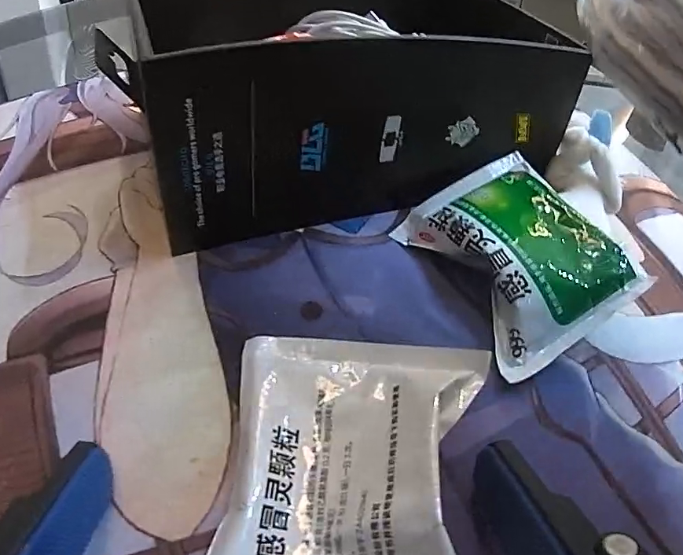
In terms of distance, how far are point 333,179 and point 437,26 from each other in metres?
0.155

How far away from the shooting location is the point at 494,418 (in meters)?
0.136

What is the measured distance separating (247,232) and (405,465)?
0.098 metres

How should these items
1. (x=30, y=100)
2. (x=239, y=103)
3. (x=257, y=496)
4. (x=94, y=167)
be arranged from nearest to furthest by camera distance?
1. (x=257, y=496)
2. (x=239, y=103)
3. (x=94, y=167)
4. (x=30, y=100)

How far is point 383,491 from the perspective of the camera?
0.357 ft

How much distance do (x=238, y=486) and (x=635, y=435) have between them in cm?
12.9

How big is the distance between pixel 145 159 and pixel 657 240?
25.5 centimetres

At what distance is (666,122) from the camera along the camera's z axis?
0.254 feet

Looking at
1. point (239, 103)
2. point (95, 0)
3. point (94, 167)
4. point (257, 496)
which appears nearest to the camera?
point (257, 496)

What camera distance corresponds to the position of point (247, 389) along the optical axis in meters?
0.128

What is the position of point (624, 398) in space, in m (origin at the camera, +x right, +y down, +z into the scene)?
(0.101, 0.040, 0.145)

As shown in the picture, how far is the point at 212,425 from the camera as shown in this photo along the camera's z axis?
0.406 feet

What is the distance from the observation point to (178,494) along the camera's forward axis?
0.109m

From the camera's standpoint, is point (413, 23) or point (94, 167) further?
point (413, 23)

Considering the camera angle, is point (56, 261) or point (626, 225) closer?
point (56, 261)

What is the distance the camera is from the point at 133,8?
5.75 inches

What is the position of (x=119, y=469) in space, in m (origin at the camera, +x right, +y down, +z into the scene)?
(-0.058, 0.050, 0.110)

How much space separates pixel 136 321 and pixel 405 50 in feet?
0.396

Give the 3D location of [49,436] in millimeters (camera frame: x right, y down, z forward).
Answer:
(-82, 44, 113)

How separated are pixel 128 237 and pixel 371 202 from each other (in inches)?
3.67

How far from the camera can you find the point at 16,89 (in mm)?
278

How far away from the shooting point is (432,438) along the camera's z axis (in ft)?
0.391

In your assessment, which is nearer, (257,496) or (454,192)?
(257,496)
